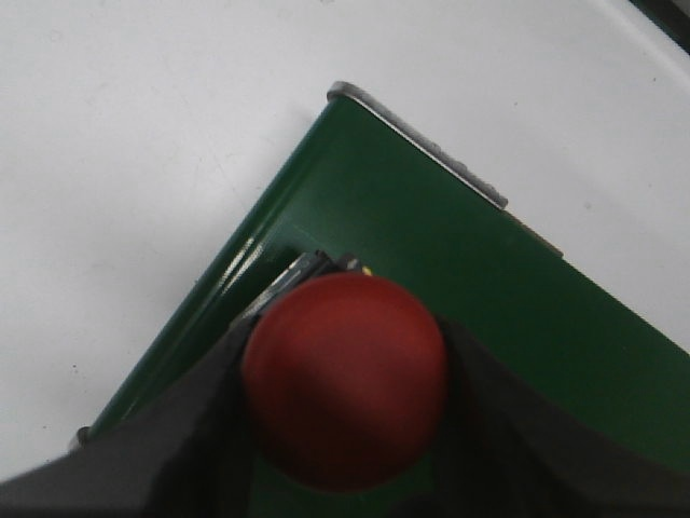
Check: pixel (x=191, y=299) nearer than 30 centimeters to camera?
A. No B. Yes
B.
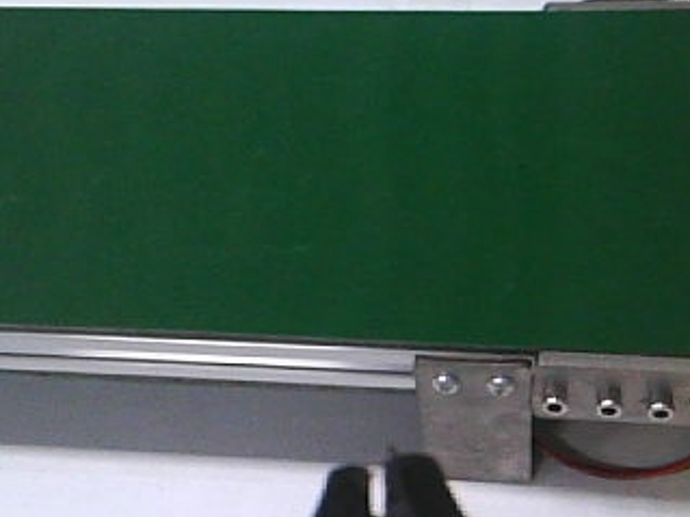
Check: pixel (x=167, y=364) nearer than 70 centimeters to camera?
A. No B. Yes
B.
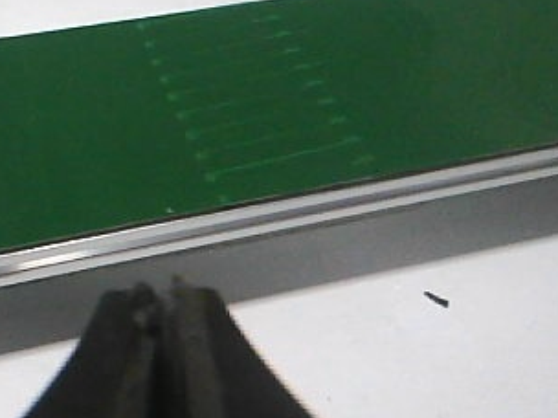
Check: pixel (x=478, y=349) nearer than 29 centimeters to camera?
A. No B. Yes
A.
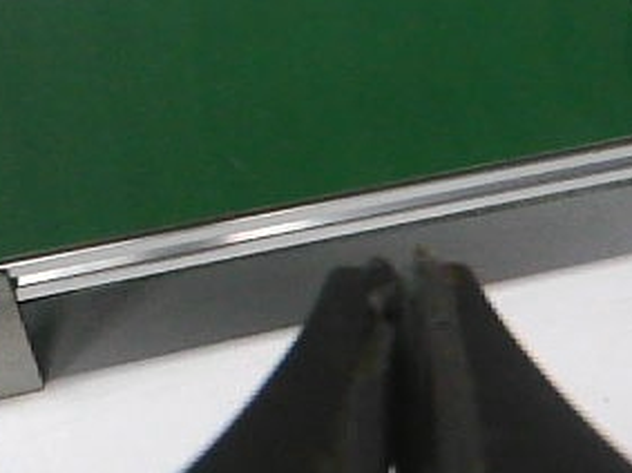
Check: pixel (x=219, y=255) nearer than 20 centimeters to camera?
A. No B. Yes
A.
